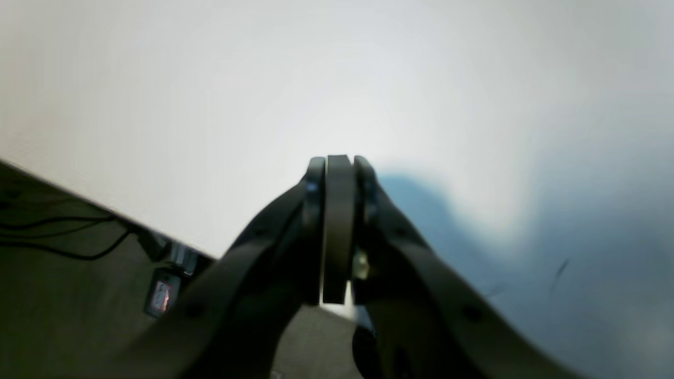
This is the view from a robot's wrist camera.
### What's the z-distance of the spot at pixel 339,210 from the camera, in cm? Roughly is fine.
about 9 cm

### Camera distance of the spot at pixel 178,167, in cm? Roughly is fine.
about 19 cm

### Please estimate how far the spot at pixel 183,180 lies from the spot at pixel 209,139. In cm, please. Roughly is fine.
about 3 cm

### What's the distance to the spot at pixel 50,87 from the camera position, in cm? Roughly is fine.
about 22 cm

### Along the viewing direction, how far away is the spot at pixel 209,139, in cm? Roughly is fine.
about 18 cm

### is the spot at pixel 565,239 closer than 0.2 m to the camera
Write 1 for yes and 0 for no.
1

